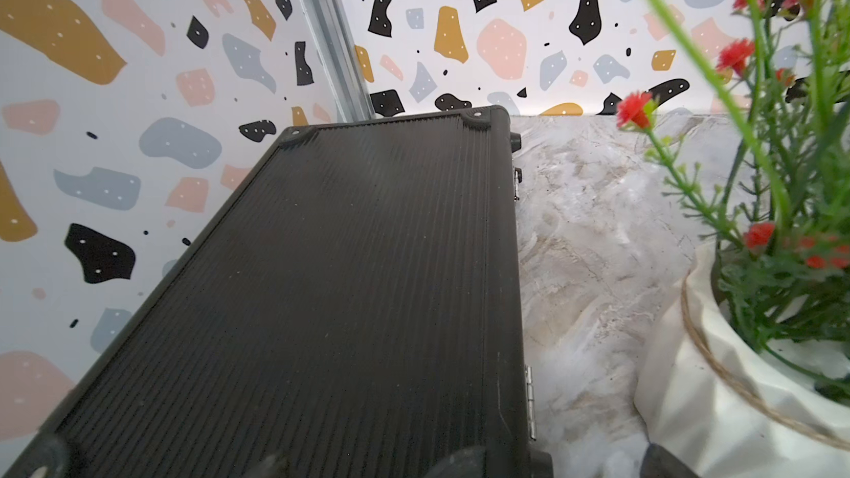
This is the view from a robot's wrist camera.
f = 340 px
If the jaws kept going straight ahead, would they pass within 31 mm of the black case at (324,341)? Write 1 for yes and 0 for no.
0
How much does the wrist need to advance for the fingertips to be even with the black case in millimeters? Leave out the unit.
59
